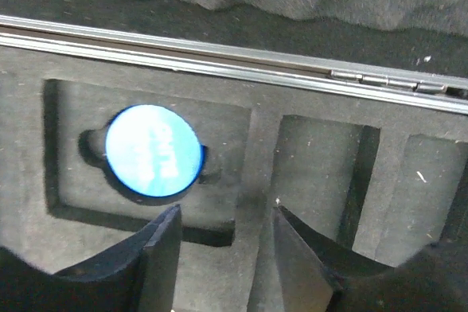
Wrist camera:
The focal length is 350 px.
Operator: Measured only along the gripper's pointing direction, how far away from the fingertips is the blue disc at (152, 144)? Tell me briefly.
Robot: 30 mm from the fingertips.
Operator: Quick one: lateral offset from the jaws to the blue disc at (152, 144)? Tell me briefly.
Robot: Just about 35 mm left.
